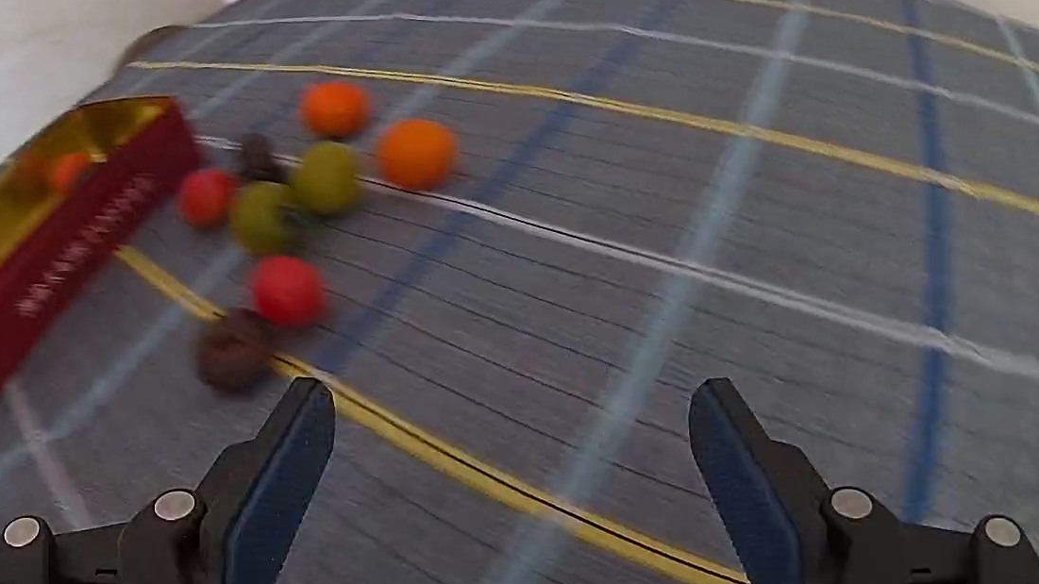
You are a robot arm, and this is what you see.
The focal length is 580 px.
Determine the physical width of the orange fruit located at (417,151).
=> Just about 4.0 cm.
